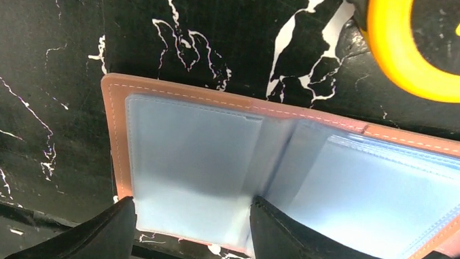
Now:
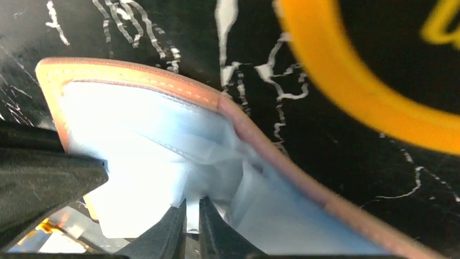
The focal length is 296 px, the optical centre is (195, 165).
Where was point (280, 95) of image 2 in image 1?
[314, 97]
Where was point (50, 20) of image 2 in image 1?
[96, 53]
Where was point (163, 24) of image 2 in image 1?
[224, 50]
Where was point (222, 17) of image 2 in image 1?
[279, 42]
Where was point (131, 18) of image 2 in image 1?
[192, 46]
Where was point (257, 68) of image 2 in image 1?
[300, 78]
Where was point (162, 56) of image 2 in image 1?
[214, 77]
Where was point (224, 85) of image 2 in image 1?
[268, 95]
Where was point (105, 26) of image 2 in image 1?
[162, 55]
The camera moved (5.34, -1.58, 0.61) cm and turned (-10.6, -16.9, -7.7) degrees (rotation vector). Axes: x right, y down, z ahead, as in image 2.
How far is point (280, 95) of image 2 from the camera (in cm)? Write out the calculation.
Same point in image 1: (314, 97)
Lens distortion: small
With the camera's turn undone = (314, 97) rotated by (10.6, 16.9, 7.7) degrees = (462, 44)
Disparity in x = 462 - 280 = 182 px
Pixels from centre = 462 - 195 = 267 px
Depth = (focal length * move right - pixels from centre * move ahead) / disparity = (296 * 5.34 - 267 * 0.61) / 182 = (1580.64 - 162.87) / 182 = 1417.77 / 182 = 7.8 cm
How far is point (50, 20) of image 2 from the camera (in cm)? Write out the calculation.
Same point in image 1: (96, 53)
Lens distortion: small
With the camera's turn undone = (96, 53) rotated by (10.6, 16.9, 7.7) degrees = (202, -15)
Disparity in x = 202 - 50 = 152 px
Pixels from centre = 202 - 195 = 7 px
Depth = (focal length * move right - pixels from centre * move ahead) / disparity = (296 * 5.34 - 7 * 0.61) / 152 = (1580.64 - 4.27) / 152 = 1576.37 / 152 = 10.4 cm
